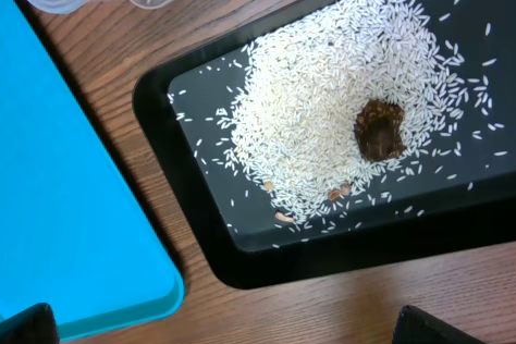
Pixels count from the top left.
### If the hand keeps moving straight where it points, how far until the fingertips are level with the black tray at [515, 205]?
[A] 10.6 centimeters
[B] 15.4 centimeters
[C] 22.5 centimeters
B

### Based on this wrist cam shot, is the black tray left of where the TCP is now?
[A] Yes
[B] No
B

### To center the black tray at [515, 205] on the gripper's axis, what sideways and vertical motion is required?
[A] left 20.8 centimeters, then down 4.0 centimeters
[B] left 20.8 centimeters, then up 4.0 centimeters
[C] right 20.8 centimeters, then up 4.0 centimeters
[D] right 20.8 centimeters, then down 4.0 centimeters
D

